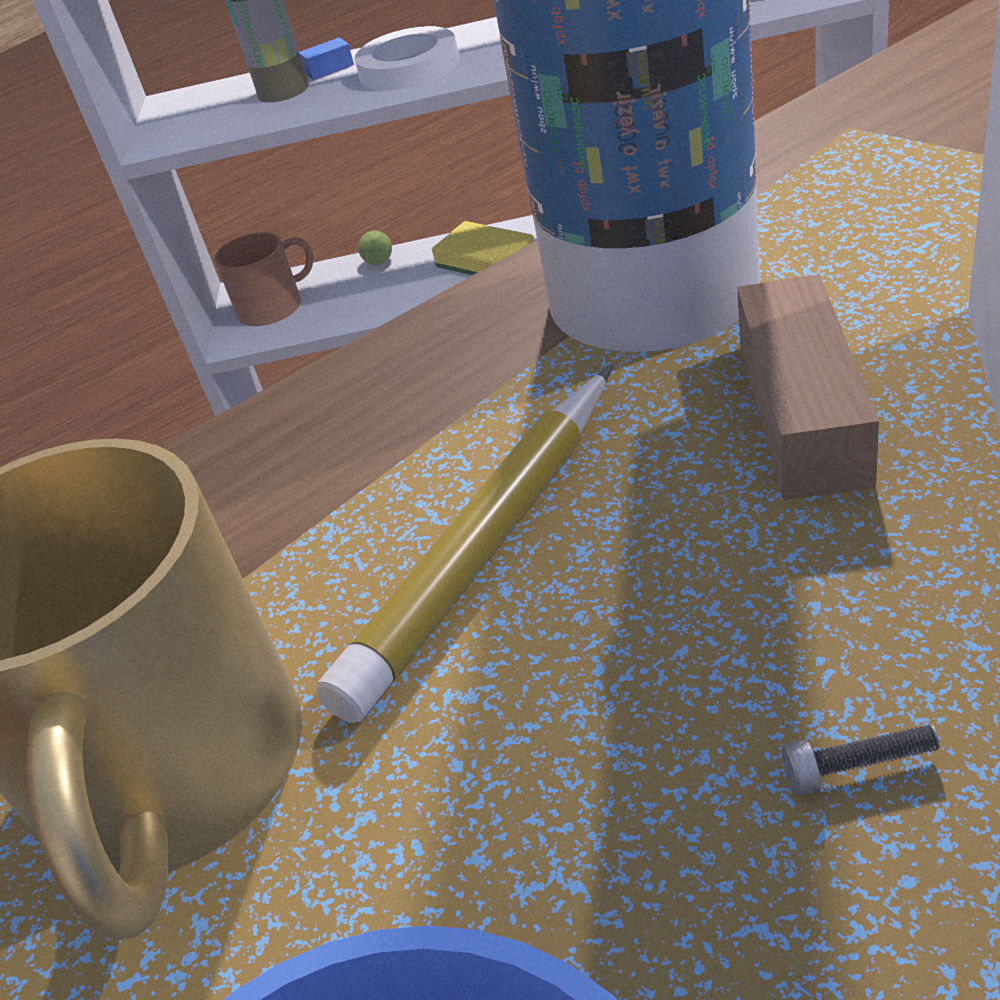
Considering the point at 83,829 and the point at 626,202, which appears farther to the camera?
the point at 626,202

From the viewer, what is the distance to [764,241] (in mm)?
424

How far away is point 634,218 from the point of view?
35.3 centimetres

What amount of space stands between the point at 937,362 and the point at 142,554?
24.2 centimetres

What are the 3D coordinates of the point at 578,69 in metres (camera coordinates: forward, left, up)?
(0.325, -0.022, 0.123)

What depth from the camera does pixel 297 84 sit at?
128.9 centimetres

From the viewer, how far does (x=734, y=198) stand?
361 mm

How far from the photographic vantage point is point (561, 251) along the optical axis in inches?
14.81

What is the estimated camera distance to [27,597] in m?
0.286

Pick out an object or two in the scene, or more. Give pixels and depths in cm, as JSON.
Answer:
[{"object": "mug", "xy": [130, 677], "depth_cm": 23.1}, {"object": "bolt", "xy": [852, 755], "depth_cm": 24.8}]

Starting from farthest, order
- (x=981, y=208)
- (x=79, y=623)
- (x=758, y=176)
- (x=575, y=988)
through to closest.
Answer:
(x=758, y=176)
(x=981, y=208)
(x=79, y=623)
(x=575, y=988)

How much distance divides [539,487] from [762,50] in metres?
2.435

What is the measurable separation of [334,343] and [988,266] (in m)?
1.134

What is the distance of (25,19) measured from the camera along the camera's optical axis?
356.3cm

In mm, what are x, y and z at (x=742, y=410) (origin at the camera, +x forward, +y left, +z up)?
(354, -75, 28)

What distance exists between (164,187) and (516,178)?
1005 mm

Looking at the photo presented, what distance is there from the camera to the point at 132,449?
10.45 inches

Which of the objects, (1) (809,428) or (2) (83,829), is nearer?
(2) (83,829)
